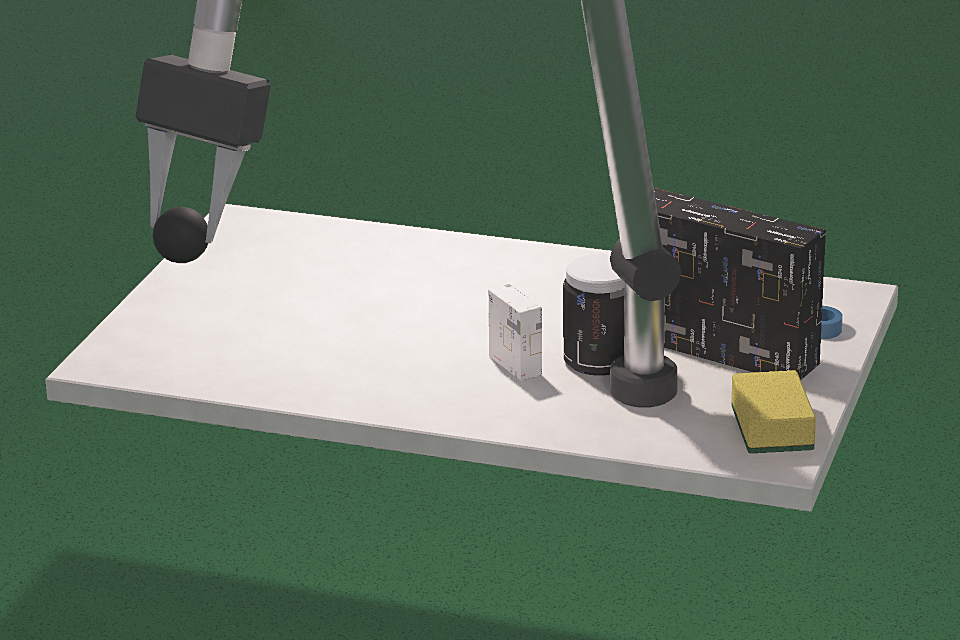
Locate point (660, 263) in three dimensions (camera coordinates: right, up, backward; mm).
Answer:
(193, 60, -2924)

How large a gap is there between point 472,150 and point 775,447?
8.072ft

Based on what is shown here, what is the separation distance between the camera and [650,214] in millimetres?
2906

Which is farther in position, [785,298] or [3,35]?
[3,35]

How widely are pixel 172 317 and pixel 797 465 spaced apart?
0.787 metres

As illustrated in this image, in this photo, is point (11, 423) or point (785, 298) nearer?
point (785, 298)

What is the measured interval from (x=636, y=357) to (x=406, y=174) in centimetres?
225.6

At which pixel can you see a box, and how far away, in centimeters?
[742, 286], 302.7 centimeters

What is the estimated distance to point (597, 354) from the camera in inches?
119.93

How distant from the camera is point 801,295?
2.992 metres

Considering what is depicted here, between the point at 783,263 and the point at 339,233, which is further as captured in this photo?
the point at 339,233

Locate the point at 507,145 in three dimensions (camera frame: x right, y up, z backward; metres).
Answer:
(0.053, 0.339, -5.314)

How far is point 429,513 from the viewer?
13.348 feet

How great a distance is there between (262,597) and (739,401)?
1.140 m

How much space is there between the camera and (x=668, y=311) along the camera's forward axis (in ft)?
10.166

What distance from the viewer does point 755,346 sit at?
10.004 ft

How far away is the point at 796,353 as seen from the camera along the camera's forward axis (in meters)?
3.021

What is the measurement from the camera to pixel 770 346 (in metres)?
3.037

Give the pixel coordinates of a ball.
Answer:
(180, 235)
